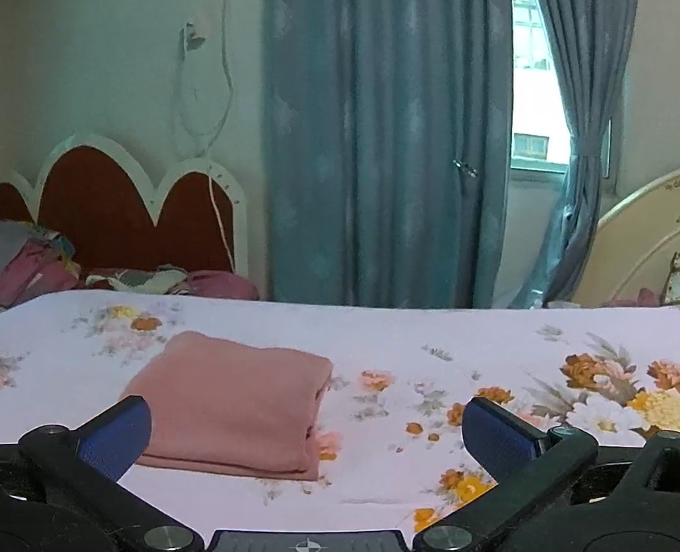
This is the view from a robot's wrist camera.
depth of the spot at (406, 388) (cm) = 62.9
more distant of the spot at (201, 311) / the spot at (518, 357) = spot at (201, 311)
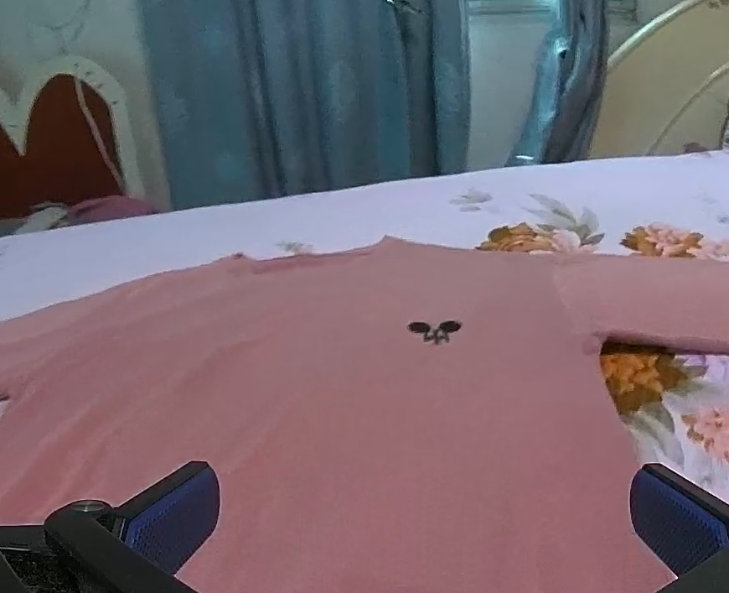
depth of the spot at (394, 65) (cm) = 151.7
more distant of the spot at (312, 337) / the spot at (379, 418) = spot at (312, 337)
